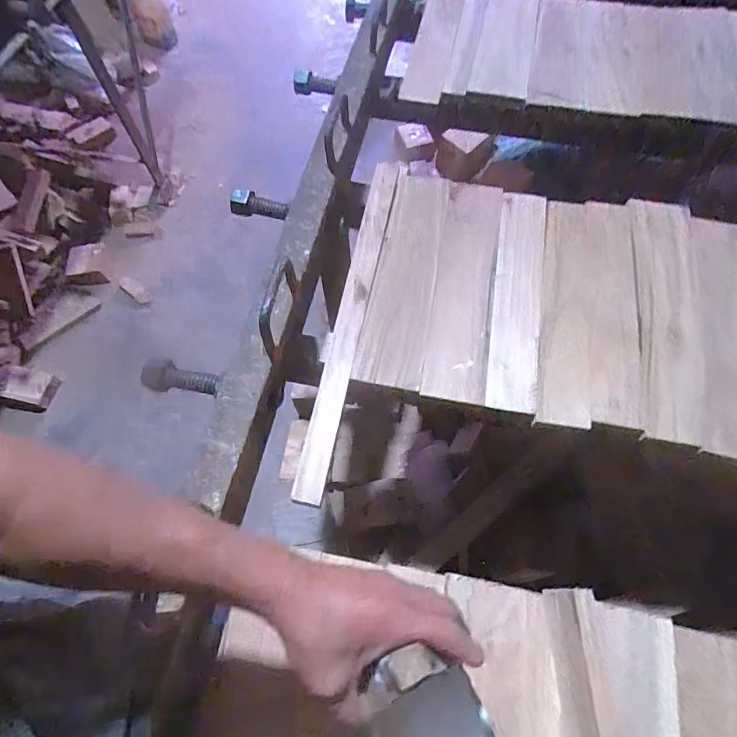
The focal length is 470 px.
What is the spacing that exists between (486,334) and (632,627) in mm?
386

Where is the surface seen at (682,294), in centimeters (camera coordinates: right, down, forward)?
(47.8, -11.3, 71.2)

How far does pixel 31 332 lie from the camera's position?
1.493 metres

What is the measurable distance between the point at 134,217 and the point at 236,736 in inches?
72.24

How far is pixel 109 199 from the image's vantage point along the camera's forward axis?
196.2 cm

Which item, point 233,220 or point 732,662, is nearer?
point 732,662

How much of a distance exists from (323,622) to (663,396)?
0.546 metres

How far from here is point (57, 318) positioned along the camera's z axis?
171.4 cm

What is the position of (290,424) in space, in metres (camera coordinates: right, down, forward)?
(-0.218, 0.158, 1.312)

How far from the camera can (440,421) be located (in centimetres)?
119.8

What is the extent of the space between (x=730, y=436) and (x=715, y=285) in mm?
248

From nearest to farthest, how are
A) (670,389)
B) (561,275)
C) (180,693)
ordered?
(180,693)
(670,389)
(561,275)

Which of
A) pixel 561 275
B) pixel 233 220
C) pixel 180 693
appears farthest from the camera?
pixel 233 220

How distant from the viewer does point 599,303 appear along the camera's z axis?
71.4cm

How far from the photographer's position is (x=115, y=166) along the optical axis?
6.122ft

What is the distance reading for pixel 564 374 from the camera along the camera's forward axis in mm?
654

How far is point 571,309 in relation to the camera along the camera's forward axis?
71.2cm

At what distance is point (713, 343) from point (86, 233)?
6.579ft

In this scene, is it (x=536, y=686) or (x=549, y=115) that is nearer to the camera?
(x=536, y=686)

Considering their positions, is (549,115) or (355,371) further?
(549,115)

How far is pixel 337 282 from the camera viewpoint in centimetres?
90.1

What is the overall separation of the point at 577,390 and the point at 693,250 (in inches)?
13.45

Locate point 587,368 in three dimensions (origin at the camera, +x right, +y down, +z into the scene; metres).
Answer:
(0.308, 0.001, 0.659)
